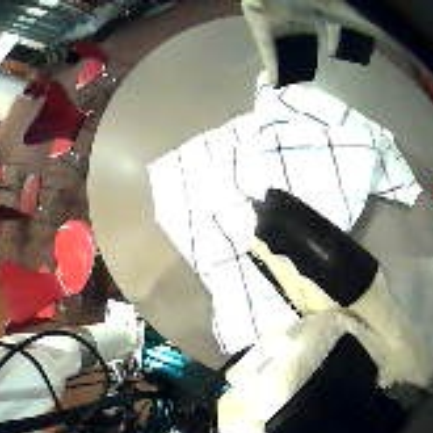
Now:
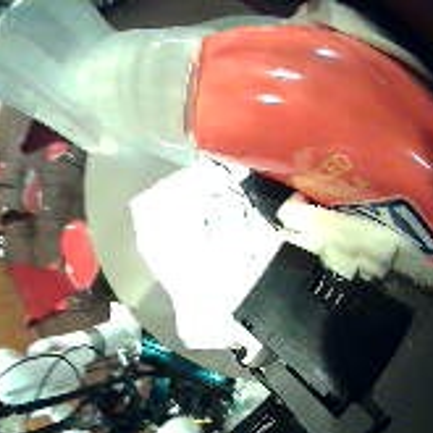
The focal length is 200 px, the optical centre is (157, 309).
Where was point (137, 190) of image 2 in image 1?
[156, 154]
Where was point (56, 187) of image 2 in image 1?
[55, 190]
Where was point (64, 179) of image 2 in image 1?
[64, 182]
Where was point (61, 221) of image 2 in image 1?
[57, 223]
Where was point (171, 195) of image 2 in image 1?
[204, 151]
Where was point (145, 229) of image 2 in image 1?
[165, 194]
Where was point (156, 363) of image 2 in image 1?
[161, 381]
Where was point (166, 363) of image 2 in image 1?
[176, 382]
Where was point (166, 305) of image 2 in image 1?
[190, 293]
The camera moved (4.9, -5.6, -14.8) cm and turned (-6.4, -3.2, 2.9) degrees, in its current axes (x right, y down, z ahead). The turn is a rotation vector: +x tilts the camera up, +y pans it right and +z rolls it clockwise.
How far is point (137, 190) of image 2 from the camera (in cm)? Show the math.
In image 1: (156, 154)
Lens distortion: too large to triangulate
Depth ≈ 45.2 cm
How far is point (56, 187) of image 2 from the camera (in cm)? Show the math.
In image 1: (55, 190)
Lens distortion: too large to triangulate
Depth ≈ 190.5 cm
